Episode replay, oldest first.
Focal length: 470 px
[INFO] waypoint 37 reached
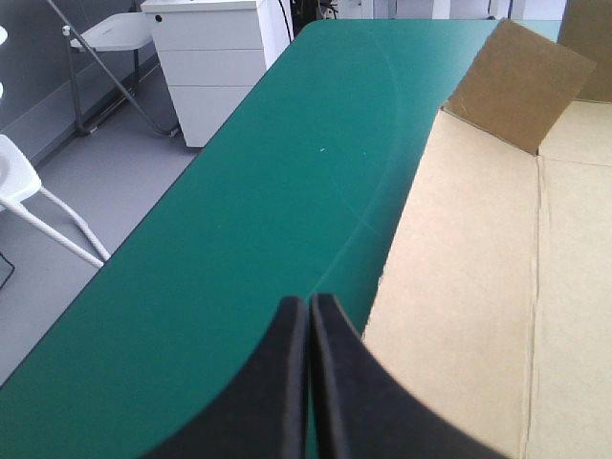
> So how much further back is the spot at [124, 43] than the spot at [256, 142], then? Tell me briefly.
It's 131.8 centimetres farther away.
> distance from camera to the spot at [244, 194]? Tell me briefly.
Depth: 43.9 centimetres.
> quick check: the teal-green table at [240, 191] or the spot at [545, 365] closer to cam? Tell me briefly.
the spot at [545, 365]
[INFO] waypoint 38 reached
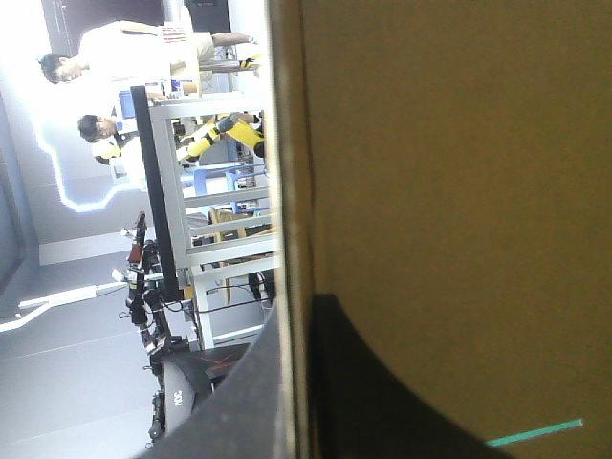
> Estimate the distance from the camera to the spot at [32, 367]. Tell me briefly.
About 368.9 centimetres.
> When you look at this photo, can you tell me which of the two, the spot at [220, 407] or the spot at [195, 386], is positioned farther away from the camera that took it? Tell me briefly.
The spot at [195, 386], by depth.
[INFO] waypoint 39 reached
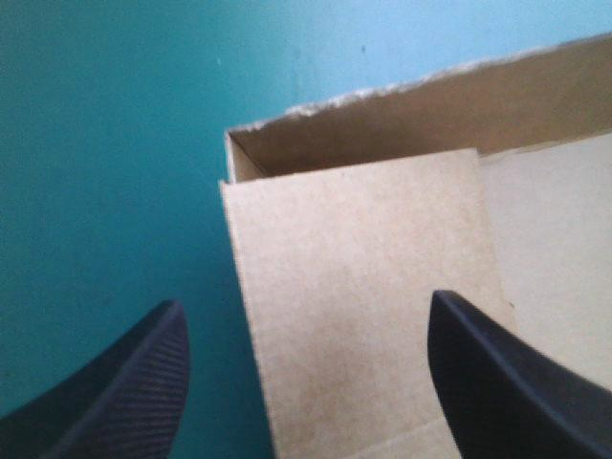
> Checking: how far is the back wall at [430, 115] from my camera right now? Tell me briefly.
I'd estimate 17.5 centimetres.
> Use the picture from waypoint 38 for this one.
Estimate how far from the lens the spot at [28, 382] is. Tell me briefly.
Roughly 354.3 centimetres.
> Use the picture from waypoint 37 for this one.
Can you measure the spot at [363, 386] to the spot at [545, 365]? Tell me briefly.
Approximately 25.4 centimetres.
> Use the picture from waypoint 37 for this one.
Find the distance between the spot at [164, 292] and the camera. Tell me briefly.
About 36.0 centimetres from the camera.
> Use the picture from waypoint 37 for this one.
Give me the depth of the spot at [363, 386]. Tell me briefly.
I'd say 7.6 centimetres.
